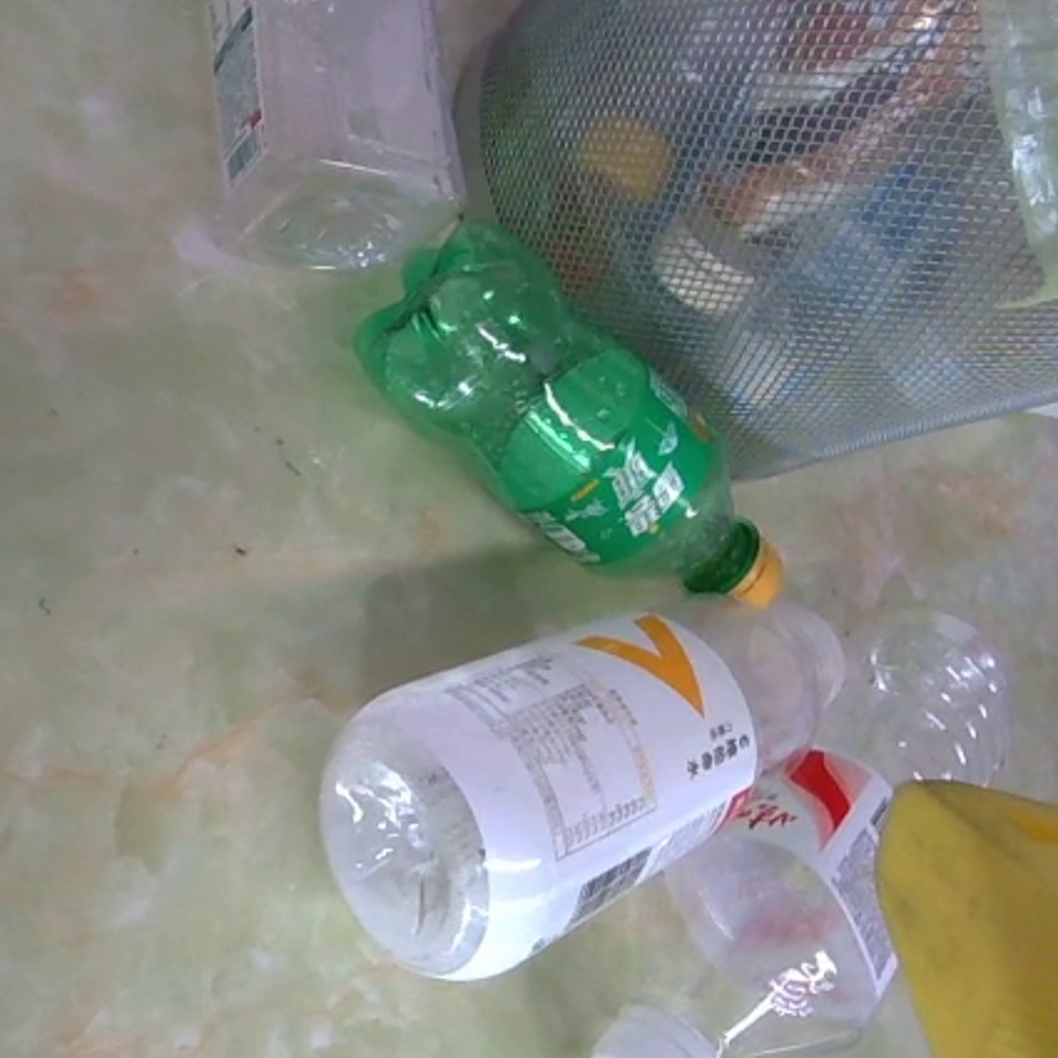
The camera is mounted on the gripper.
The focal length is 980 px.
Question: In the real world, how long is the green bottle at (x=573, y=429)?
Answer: 0.15 m

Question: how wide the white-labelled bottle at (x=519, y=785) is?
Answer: 0.06 m

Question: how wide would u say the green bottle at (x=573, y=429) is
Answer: 0.06 m

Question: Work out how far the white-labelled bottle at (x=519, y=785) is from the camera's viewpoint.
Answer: 0.21 m

